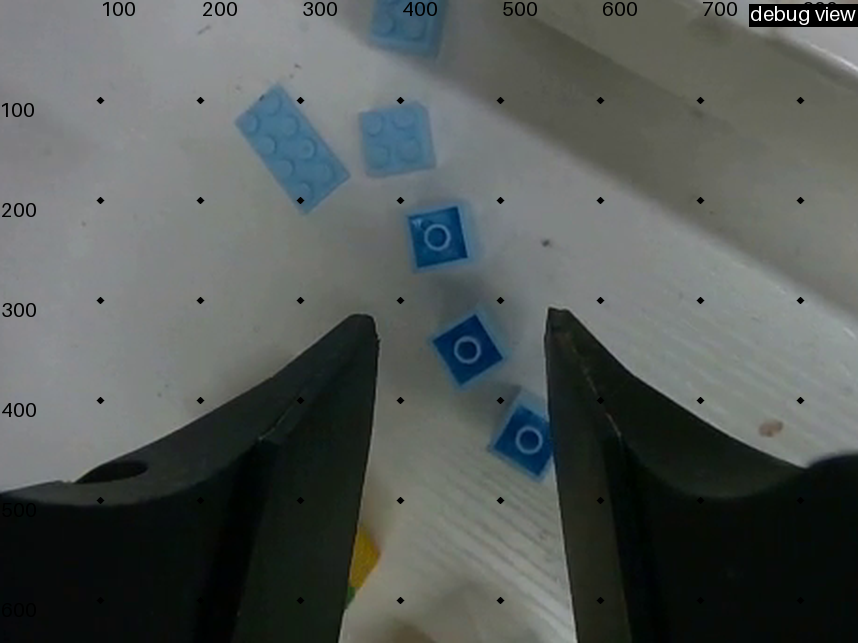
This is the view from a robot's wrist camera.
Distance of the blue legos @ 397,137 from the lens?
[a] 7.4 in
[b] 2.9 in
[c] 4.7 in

[a]

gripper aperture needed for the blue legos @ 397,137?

0.7 in

